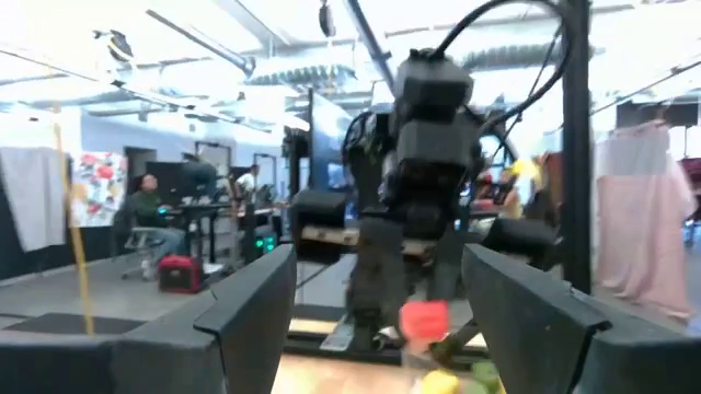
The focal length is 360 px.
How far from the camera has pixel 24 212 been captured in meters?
4.248

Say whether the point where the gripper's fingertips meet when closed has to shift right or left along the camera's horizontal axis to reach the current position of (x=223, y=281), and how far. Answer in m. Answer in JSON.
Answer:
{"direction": "left", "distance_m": 0.039}

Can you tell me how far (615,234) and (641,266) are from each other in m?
0.396

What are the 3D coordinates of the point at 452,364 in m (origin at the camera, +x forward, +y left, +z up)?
(0.628, -0.177, -0.293)

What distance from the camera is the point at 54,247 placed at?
4.663m

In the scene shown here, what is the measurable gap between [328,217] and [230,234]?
4.945 meters

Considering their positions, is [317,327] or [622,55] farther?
[622,55]

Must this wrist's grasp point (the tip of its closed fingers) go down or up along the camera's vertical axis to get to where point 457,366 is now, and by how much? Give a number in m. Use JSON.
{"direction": "down", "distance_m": 0.273}

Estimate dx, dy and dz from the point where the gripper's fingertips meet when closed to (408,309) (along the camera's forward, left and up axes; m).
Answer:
(0.086, -0.020, -0.041)

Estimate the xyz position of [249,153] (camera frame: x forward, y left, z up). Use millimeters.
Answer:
(5568, 1637, 735)

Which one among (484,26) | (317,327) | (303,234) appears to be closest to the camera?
(303,234)

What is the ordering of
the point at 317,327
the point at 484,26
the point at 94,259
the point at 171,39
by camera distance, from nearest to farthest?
the point at 317,327 < the point at 484,26 < the point at 171,39 < the point at 94,259

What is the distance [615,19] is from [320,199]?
4454 millimetres

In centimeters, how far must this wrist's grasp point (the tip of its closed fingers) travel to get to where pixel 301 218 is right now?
16.1

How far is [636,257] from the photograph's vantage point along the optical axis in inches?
137.26

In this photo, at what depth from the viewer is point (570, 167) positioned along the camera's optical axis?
1.858ft

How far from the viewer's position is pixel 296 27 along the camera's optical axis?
3.992 meters

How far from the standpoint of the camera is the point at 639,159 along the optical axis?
3.476 meters

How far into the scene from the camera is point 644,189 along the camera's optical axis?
3.411 meters

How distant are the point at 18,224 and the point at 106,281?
1.162 metres

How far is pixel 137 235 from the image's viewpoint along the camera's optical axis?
186.62 inches

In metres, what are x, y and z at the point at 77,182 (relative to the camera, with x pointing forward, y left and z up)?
(5.130, 4.036, 0.268)

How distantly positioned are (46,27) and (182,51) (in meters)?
1.385

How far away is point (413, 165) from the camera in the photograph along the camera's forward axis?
0.248 metres

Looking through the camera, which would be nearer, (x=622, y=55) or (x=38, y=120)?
(x=622, y=55)

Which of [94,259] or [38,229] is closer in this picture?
[38,229]

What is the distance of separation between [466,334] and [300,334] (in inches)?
13.76
